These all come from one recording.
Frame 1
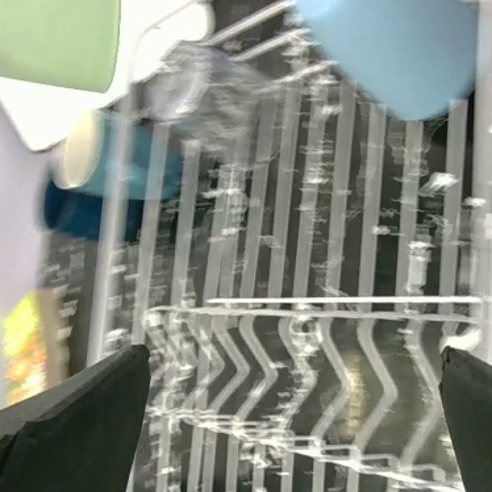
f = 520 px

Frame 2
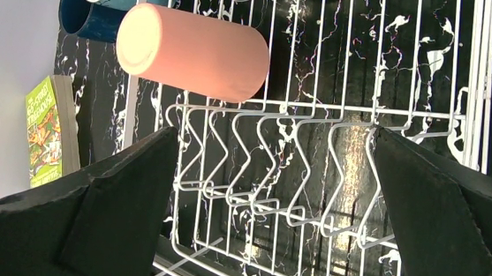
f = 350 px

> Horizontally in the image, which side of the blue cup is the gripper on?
right
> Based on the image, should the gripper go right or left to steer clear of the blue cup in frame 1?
left
